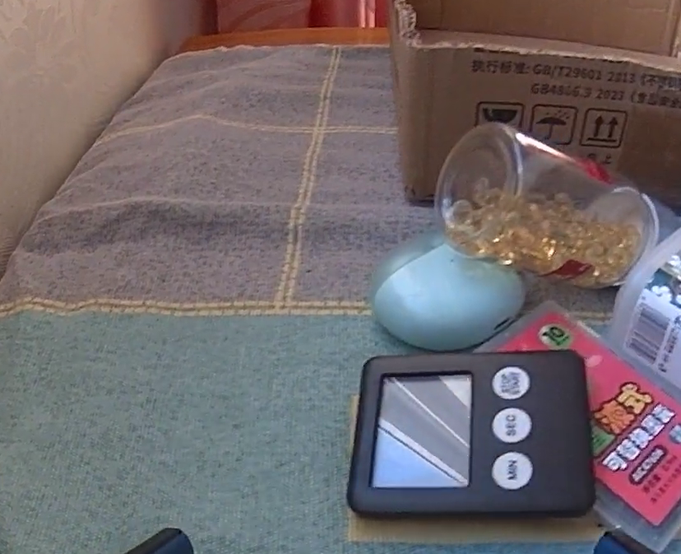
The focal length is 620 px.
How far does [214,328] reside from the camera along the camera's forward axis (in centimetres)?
22.5

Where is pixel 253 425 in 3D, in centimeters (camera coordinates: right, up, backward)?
(-2.8, -4.6, -19.0)

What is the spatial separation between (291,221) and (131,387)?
101mm

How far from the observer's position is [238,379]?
20.5 centimetres

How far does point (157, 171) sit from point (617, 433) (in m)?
0.240

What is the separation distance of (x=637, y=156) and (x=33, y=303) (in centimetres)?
27.3

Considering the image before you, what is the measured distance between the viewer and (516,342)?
0.198 m

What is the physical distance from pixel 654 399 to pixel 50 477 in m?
0.197

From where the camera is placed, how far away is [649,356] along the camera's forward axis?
0.603 feet

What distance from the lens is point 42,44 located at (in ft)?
1.011

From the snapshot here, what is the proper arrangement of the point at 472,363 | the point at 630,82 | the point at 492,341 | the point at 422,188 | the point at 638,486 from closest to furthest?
the point at 638,486 → the point at 472,363 → the point at 492,341 → the point at 630,82 → the point at 422,188

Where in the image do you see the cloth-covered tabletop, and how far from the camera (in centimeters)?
(114, 330), 22.5 centimeters

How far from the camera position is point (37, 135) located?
1.024ft

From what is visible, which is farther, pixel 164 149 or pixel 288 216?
pixel 164 149

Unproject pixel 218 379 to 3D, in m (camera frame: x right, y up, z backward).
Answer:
(-0.042, -0.034, -0.205)

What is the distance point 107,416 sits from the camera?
19.3cm

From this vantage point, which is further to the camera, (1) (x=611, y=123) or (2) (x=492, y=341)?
(1) (x=611, y=123)

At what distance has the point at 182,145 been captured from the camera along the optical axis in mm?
317
